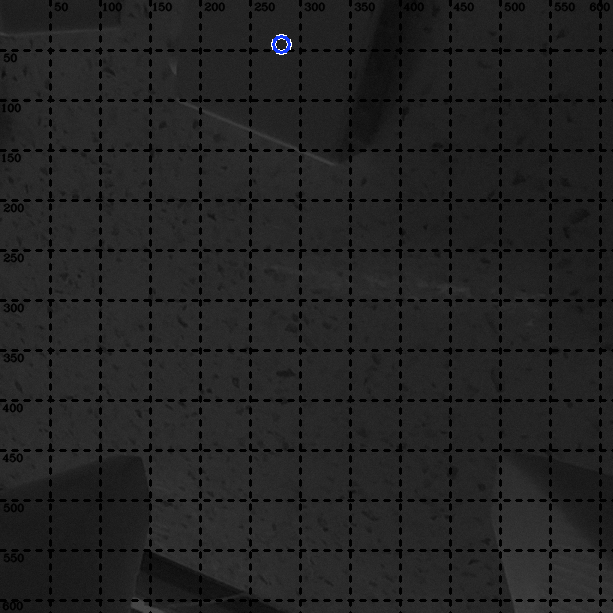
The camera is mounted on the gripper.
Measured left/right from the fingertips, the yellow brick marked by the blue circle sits 0.7 cm left.
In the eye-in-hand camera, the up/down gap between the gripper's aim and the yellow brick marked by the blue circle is 6.3 cm up.
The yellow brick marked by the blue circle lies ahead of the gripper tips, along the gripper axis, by 4.1 cm.
